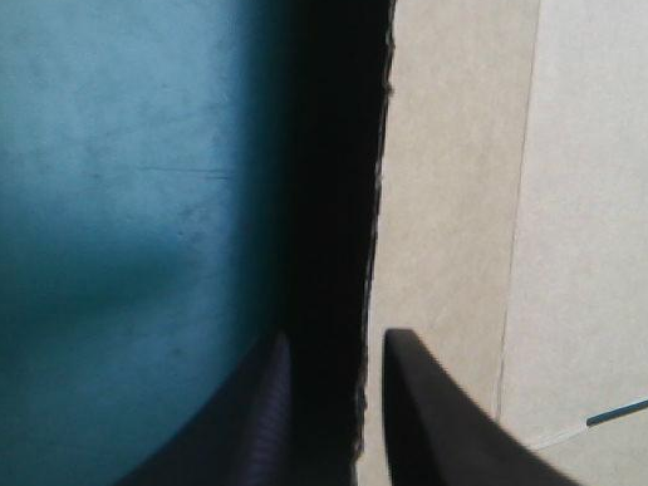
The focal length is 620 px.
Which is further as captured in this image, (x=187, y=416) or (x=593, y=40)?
(x=593, y=40)

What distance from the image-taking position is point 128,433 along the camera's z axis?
16.8 centimetres

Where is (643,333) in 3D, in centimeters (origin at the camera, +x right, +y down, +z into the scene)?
(14.6, 4.1, 28.7)

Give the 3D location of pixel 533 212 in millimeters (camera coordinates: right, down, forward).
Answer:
(79, -12, 235)

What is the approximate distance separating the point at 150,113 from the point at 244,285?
53 mm

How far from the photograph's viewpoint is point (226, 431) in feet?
0.27

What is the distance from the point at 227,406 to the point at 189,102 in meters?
0.09

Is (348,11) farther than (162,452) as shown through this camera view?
Yes

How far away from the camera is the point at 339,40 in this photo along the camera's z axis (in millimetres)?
176

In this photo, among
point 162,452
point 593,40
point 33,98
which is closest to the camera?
point 162,452

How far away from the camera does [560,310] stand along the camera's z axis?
0.829 feet

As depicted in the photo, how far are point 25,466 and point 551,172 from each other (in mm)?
196

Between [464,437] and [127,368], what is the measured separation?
0.357 ft

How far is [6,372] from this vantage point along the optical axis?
0.489 ft

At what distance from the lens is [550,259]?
0.24m

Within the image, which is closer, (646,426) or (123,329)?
(123,329)

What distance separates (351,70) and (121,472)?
126 mm

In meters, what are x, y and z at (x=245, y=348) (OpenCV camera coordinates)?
(-0.022, 0.030, 0.179)

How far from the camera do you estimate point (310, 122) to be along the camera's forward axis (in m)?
0.18

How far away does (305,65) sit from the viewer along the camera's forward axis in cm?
17.2

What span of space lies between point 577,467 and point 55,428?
21.8 centimetres

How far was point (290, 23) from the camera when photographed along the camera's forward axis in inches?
6.62

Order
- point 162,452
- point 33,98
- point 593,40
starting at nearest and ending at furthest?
point 162,452
point 33,98
point 593,40
